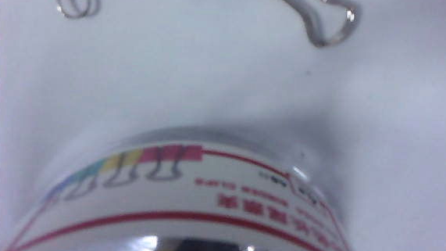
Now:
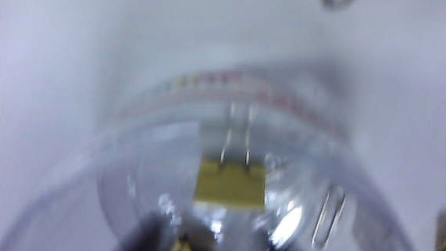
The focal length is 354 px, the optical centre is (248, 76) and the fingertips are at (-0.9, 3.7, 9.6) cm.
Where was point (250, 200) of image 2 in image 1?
out of view
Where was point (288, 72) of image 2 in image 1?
[266, 130]
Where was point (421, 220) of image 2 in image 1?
out of view
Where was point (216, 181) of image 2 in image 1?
out of view
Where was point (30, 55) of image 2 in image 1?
out of view
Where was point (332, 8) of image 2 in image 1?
[320, 48]
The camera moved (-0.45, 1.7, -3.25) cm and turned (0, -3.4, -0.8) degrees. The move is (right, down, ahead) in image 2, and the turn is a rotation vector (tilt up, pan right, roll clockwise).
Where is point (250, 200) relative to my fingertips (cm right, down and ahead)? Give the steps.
Same point in image 1: out of view, so can't triangulate
Depth by eye ≈ 12.6 cm
Right of the camera = (x − centre x) × depth ÷ focal length = (250 − 248) × 12.6 ÷ 354 = 0.1 cm
Down from the camera = (y − centre y) × depth ÷ focal length = (200 − 76) × 12.6 ÷ 354 = 4.4 cm
Offset = (right, down, depth) − fingertips = (0.1, 4.4, 12.6) − (-0.9, 3.7, 9.6) = (1.0, 0.7, 3.0) cm
Would the fingertips close on that exact spot? no
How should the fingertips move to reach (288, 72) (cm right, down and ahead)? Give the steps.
Same point in image 1: (266, 130)
Lens distortion: small
Without the rotation = (266, 130) rotated by (0, 3.4, 0.8) degrees = (286, 131)
Parallax in y = 131 − 72 = 59 px
Pixels from centre = 131 − 76 = 55 px
Depth = (focal length × move down − pixels from centre × move ahead) ÷ parallax = (354 × 1.7 − 55 × (-3.25)) ÷ 59 = (601.8 − (-178.75)) ÷ 59 = 780.55 ÷ 59 = 13.2 cm
Right of the camera = (x − centre x) × depth ÷ focal length = (288 − 248) × 13.2 ÷ 354 = 1.5 cm
Down from the camera = (y − centre y) × depth ÷ focal length = (72 − 76) × 13.2 ÷ 354 = -0.1 cm
Offset = (right, down, depth) − fingertips = (1.5, -0.1, 13.2) − (-0.9, 3.7, 9.6) = (2.4, -3.8, 3.6) cm
Would the fingertips close on that exact spot? no
